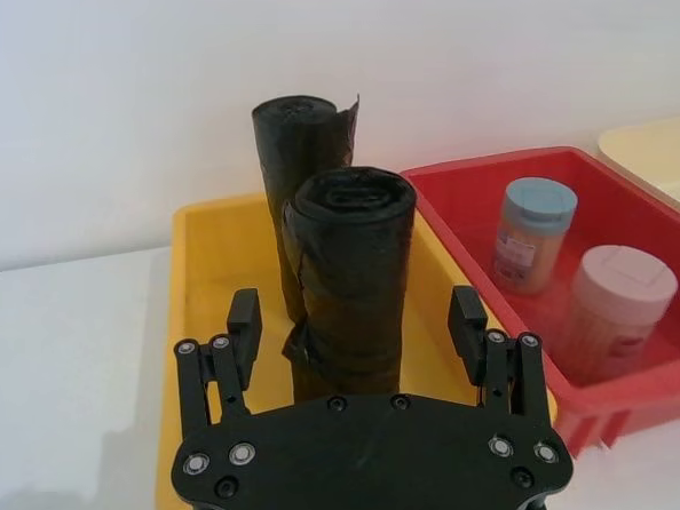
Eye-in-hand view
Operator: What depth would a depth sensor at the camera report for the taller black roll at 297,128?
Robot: about 24.7 cm
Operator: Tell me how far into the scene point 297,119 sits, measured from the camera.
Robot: about 25.1 cm
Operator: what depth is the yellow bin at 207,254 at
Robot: about 40.2 cm
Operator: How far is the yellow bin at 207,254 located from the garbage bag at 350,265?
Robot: about 24.6 cm
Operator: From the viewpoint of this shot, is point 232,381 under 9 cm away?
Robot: no
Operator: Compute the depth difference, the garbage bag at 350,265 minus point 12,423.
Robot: about -12.3 cm
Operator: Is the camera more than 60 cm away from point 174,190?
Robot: no
